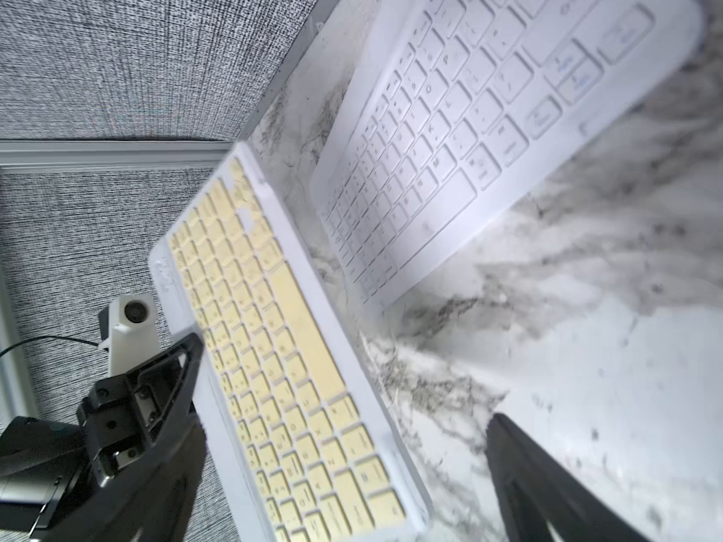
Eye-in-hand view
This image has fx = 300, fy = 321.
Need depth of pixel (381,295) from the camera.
~27.0 centimeters

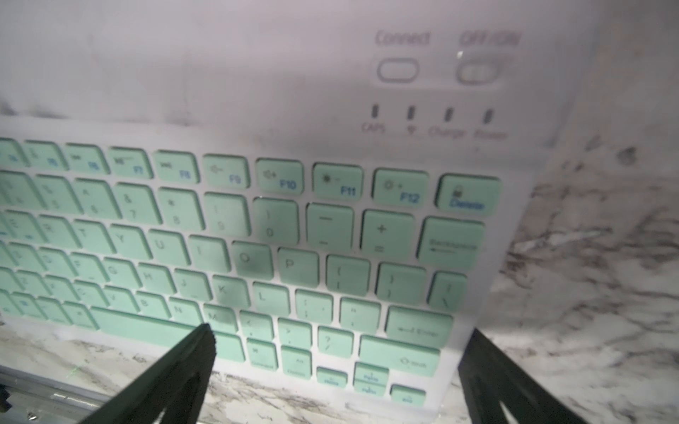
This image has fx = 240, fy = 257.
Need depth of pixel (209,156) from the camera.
~7.7 centimeters

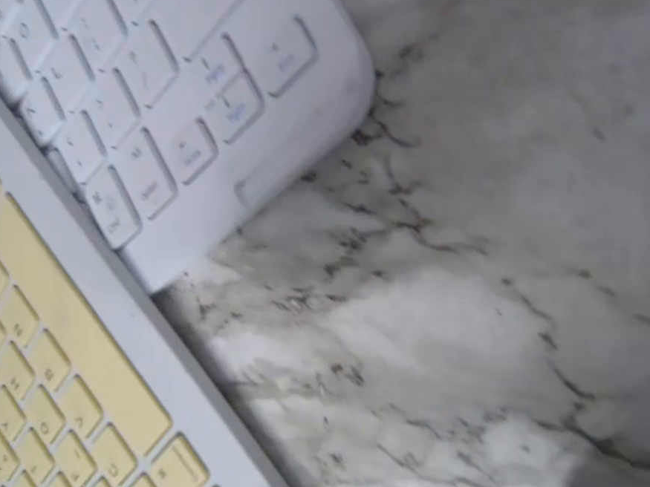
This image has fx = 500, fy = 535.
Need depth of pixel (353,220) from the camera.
~10.9 centimeters

